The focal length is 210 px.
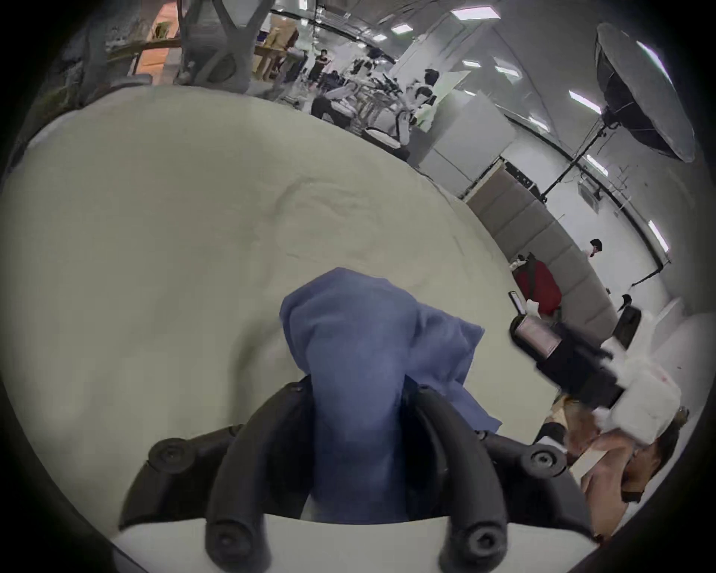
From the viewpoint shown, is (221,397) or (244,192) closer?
(221,397)

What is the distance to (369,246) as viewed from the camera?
0.897 ft

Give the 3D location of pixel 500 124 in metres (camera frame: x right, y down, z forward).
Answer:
(2.042, -2.345, 1.997)

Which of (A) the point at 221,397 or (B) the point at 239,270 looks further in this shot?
(B) the point at 239,270

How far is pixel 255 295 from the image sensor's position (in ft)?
0.496

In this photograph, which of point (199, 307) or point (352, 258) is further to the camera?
point (352, 258)

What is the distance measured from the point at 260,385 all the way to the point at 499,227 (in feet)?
4.062

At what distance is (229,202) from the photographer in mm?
187

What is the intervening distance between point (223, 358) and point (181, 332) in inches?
1.35

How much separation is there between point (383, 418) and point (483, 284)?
0.474 metres

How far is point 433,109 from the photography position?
2436 mm

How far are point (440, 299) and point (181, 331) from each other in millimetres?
304

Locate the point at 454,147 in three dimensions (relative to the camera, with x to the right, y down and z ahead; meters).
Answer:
(1.372, -2.002, 2.409)

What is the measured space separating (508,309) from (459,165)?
10.127 feet

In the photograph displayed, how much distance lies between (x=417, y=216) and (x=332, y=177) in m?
0.213

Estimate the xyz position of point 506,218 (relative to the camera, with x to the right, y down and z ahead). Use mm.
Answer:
(791, -370, 921)

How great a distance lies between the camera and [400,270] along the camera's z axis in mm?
279

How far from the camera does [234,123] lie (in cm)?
30.2

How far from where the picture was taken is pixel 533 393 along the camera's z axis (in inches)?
12.92

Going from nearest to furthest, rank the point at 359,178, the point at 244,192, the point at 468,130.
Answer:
the point at 244,192 → the point at 359,178 → the point at 468,130

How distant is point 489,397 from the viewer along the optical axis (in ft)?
0.779

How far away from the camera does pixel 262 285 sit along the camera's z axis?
15.9 cm

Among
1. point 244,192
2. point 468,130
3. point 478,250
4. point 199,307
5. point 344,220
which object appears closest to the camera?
point 199,307
